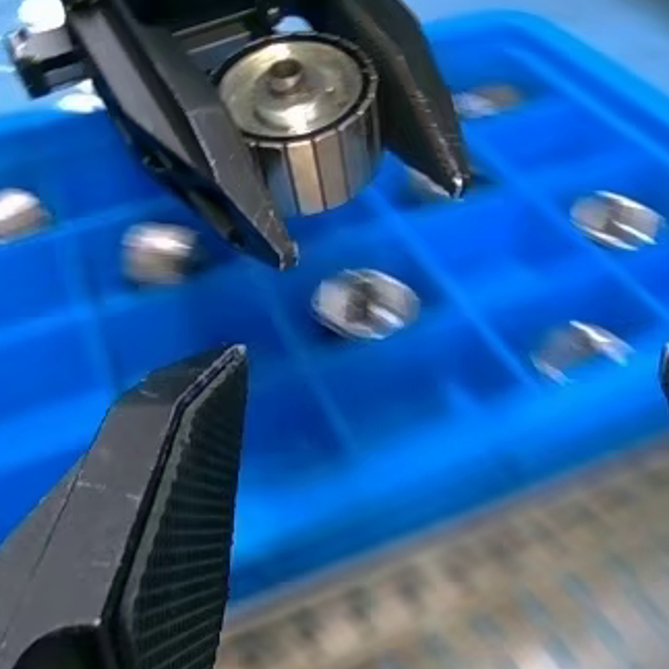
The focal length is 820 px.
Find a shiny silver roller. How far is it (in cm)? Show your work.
Location: (299, 92)
Edges: (274, 38), (355, 194)
Apparent span = √((355 - 274)² + (194 - 38)²) = 176 px
Actual span ≈ 3.7 cm
Depth = focal length × actual span / apparent span = 820 × 3.7 / 176 = 17.2 cm
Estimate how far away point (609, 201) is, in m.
0.306
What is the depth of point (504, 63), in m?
0.376
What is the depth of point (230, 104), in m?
0.161
